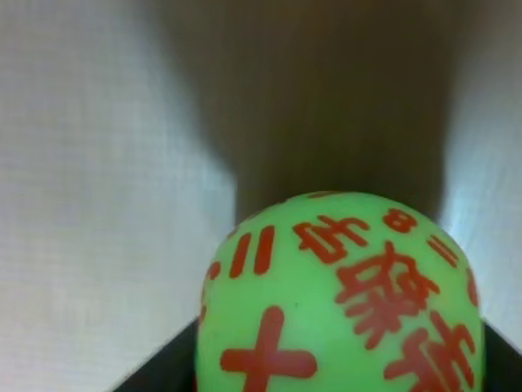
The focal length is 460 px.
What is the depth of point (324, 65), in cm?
8.9
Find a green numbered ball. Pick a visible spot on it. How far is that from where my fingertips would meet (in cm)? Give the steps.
Where the fingertips would meet: at (326, 335), depth: about 9.5 cm
Green numbered ball: at (338, 344), depth: about 6.3 cm
Forward = object depth - fingertip depth = 6.3 - 9.5 = -3.2 cm
Right of the fingertips: about 0.2 cm
Down from the fingertips: about -1.0 cm
Total distance = sqrt(forward^2 + right^2 + down^2) = sqrt((-3.2)^2 + 0.2^2 + (-1.0)^2) = 3.4 cm
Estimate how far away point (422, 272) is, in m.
0.071
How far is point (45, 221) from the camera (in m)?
0.113
